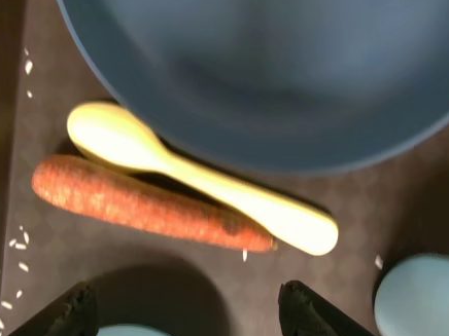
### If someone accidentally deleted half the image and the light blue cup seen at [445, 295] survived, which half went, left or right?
left

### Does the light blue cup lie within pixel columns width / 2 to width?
yes

